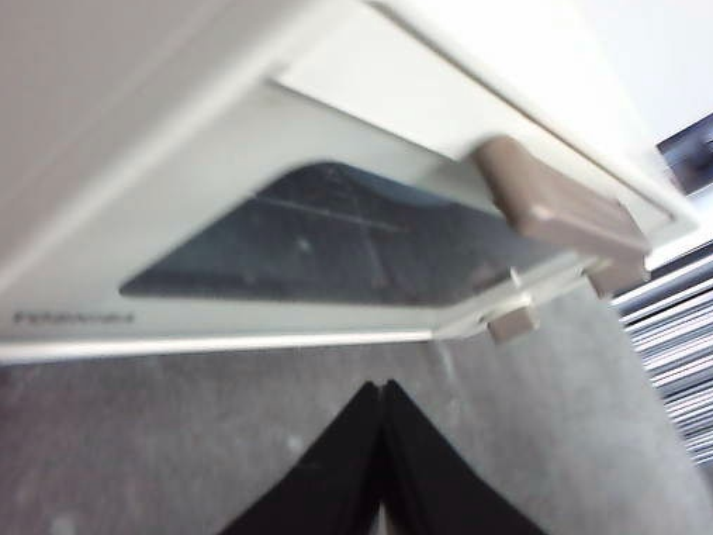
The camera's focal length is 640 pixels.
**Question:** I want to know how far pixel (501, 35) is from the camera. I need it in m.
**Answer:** roughly 0.150 m

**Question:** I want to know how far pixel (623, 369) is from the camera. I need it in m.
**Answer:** roughly 0.895 m

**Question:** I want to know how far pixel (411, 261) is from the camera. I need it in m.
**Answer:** roughly 0.279 m

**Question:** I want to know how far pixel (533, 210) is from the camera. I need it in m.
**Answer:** roughly 0.167 m

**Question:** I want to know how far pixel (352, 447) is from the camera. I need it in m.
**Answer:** roughly 0.095 m

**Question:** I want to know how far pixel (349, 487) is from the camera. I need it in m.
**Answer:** roughly 0.087 m

